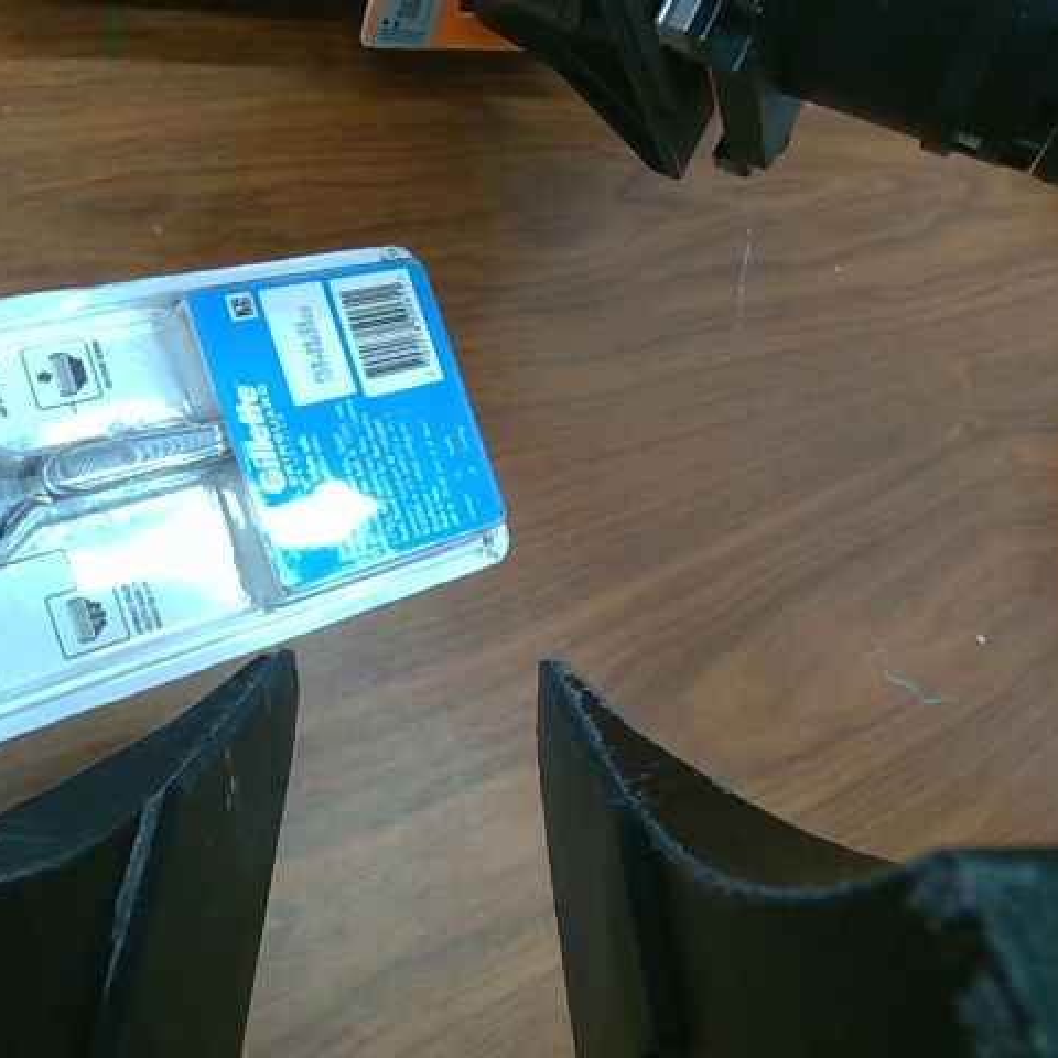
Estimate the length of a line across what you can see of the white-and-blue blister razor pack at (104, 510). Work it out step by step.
Physical span ≈ 10.5 cm
Endpoints: (74, 290), (129, 694)
Apparent span = √((129 - 74)² + (694 - 290)²) = 408 px
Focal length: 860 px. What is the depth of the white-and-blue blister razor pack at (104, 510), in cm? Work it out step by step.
Depth = focal length × physical span / apparent span = 860 × 10.5 / 408 = 22.1 cm
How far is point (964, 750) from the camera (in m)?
0.36
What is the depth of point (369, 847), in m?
0.24
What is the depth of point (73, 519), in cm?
21.3
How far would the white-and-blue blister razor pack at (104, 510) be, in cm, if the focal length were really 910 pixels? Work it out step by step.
Depth = focal length × physical span / apparent span = 910 × 10.5 / 408 = 23.4 cm
